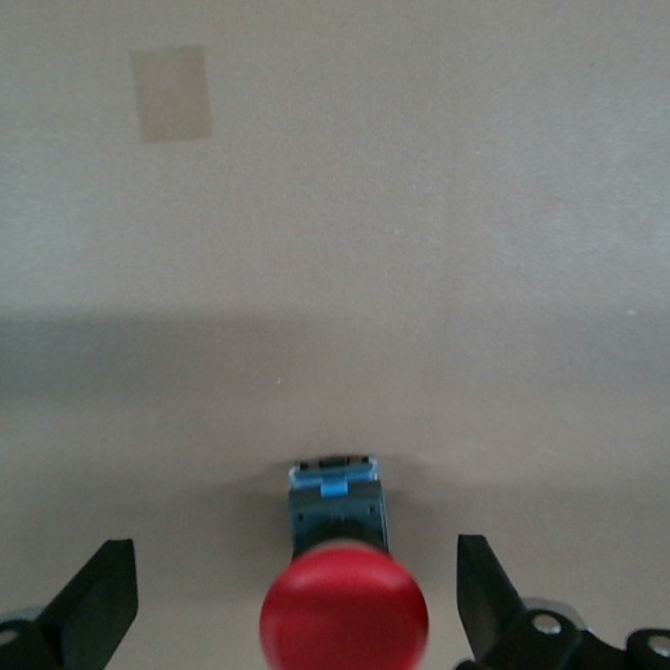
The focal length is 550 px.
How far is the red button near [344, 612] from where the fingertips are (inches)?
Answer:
1.7
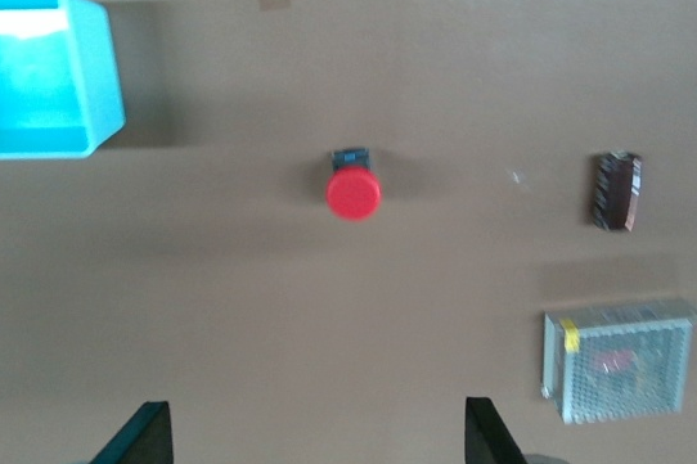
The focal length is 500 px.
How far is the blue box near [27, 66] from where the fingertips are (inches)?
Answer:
14.7
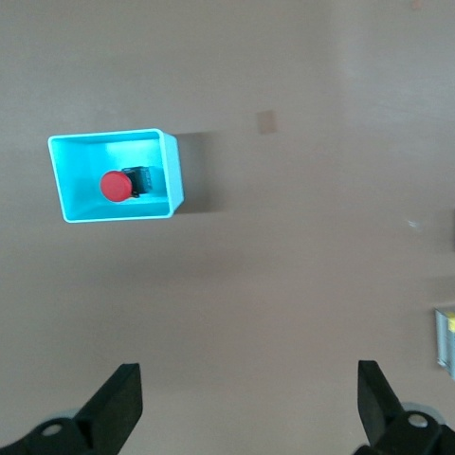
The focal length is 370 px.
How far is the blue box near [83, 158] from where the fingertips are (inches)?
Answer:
17.7
